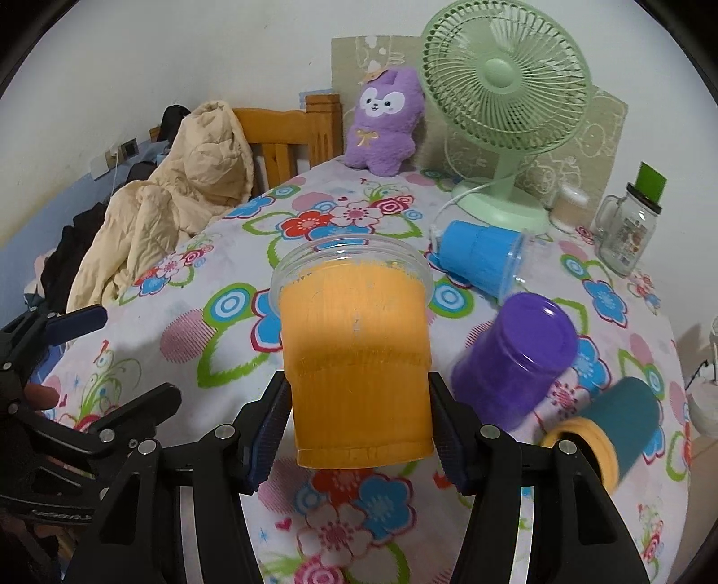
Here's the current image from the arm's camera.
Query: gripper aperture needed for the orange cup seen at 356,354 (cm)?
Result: approx. 5.6 cm
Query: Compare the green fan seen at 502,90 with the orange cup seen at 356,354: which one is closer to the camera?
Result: the orange cup
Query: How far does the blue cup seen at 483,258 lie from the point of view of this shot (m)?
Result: approx. 0.220 m
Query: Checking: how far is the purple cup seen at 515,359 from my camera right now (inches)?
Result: approx. 4.7 in
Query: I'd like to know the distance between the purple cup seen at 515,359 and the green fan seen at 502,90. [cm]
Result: approx. 28.5 cm
